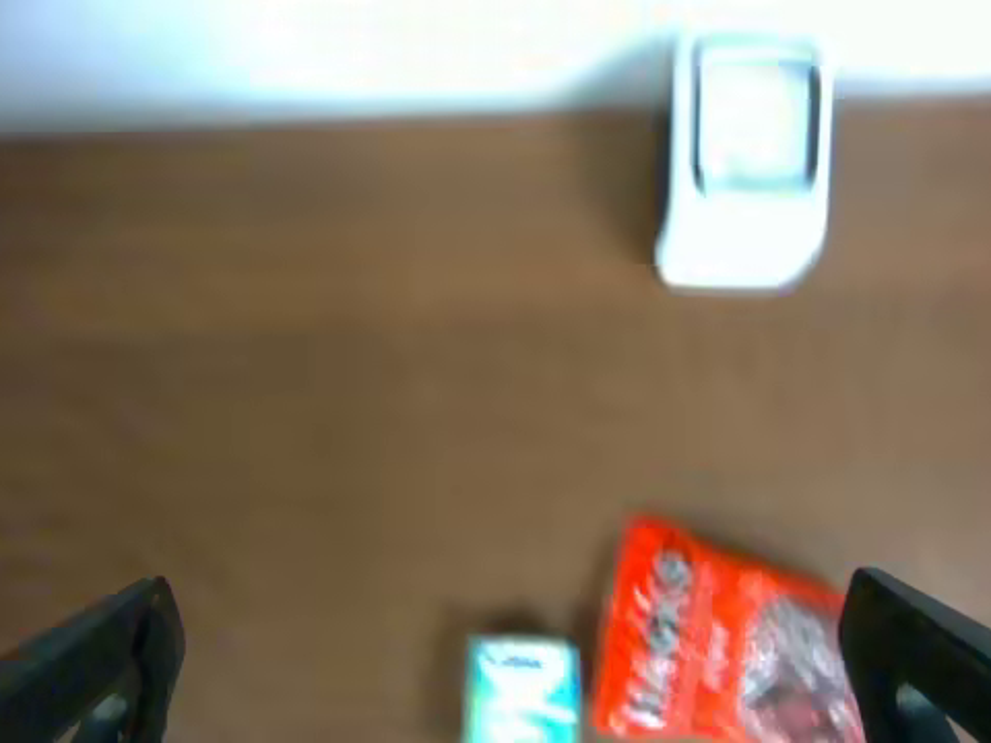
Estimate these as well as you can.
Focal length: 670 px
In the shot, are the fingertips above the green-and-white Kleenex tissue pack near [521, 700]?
yes
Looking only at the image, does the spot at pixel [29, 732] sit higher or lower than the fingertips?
lower
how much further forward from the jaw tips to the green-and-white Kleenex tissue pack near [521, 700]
16.3 centimeters
